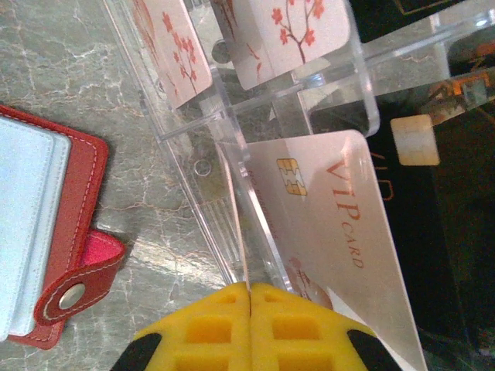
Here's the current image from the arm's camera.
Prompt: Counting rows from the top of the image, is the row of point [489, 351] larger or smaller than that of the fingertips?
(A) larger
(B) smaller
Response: A

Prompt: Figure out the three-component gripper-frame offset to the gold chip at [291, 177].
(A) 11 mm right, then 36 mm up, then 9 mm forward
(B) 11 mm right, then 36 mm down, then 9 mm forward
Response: A

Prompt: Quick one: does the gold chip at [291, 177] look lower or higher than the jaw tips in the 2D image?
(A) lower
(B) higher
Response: B

